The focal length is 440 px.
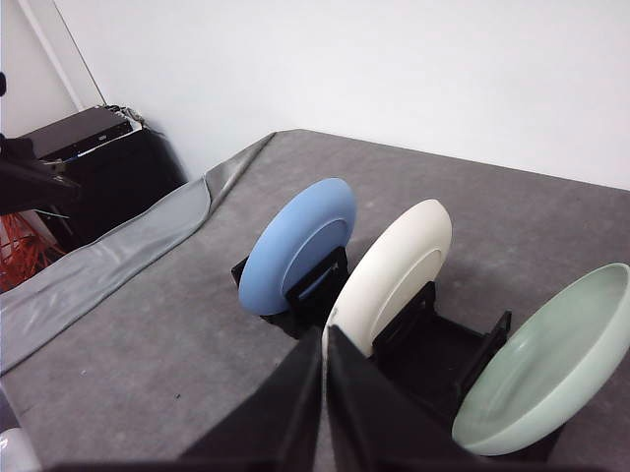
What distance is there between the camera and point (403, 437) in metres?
0.072

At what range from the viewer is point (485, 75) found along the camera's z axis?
729mm

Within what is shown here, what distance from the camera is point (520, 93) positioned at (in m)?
0.708

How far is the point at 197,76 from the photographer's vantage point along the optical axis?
1.339 metres

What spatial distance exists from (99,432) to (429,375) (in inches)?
15.13

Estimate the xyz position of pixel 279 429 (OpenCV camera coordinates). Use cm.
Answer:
(-0.7, 3.2, 7.4)

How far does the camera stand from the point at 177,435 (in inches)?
19.47

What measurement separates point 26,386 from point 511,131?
0.829 m

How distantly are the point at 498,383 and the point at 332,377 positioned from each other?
397 mm

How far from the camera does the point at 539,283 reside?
1.838 ft

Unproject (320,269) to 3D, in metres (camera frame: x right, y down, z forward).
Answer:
(-0.004, 0.045, 0.562)

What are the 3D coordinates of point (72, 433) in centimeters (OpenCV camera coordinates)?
(-29.7, 23.5, 52.7)

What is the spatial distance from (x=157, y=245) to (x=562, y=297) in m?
0.666

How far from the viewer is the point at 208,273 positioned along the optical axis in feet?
2.386

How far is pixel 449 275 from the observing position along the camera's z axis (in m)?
0.607

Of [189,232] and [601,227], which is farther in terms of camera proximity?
[189,232]

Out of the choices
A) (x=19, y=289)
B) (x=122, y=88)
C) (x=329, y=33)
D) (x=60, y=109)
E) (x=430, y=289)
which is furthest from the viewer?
(x=60, y=109)

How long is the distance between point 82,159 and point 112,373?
1.308 meters

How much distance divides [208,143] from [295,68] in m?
0.627

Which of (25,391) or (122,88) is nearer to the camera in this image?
(25,391)

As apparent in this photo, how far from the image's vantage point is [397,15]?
2.549ft

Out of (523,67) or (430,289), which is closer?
(430,289)

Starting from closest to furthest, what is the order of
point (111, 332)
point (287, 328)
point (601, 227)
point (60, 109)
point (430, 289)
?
point (430, 289) < point (287, 328) < point (601, 227) < point (111, 332) < point (60, 109)
